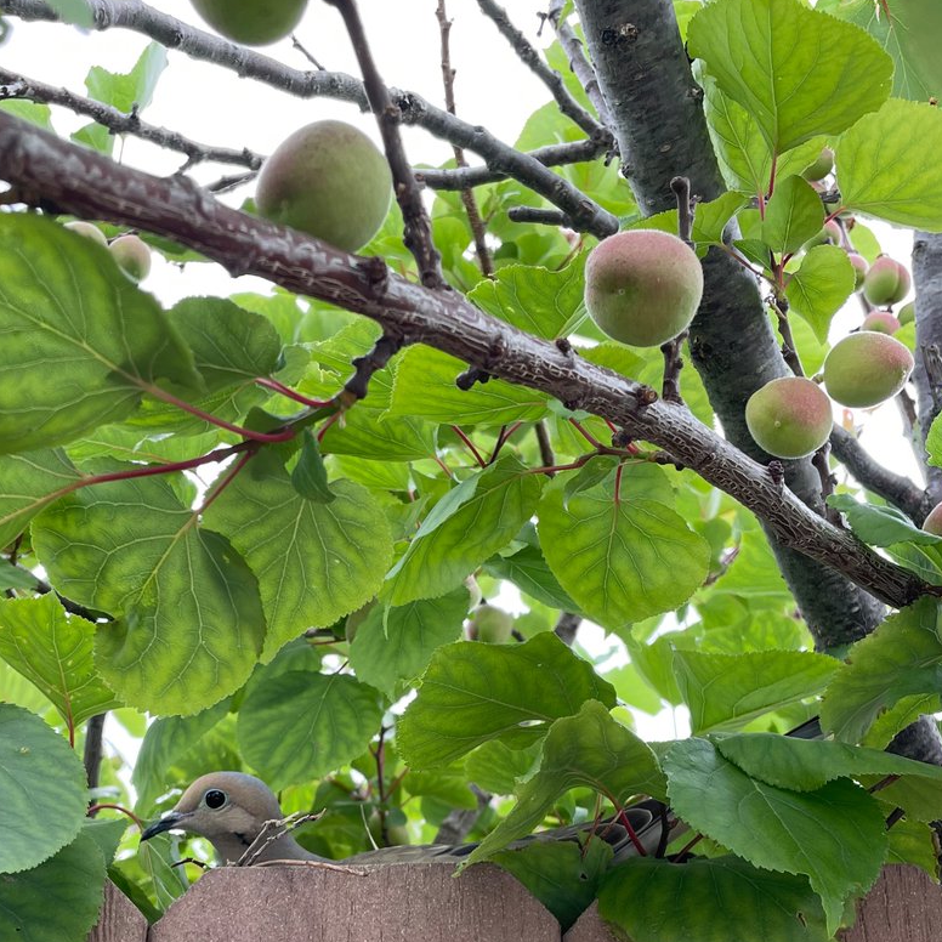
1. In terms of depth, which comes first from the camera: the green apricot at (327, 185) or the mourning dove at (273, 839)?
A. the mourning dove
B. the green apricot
B. the green apricot
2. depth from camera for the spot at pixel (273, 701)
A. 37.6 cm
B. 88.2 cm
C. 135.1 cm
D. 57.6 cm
B. 88.2 cm
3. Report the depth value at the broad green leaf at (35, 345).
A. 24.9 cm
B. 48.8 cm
B. 48.8 cm
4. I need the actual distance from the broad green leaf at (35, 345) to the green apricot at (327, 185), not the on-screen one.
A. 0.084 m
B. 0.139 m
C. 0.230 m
A. 0.084 m
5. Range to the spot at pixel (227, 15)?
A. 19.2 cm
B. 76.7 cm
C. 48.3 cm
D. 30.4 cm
C. 48.3 cm
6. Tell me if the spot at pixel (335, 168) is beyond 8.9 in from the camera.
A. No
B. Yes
B. Yes
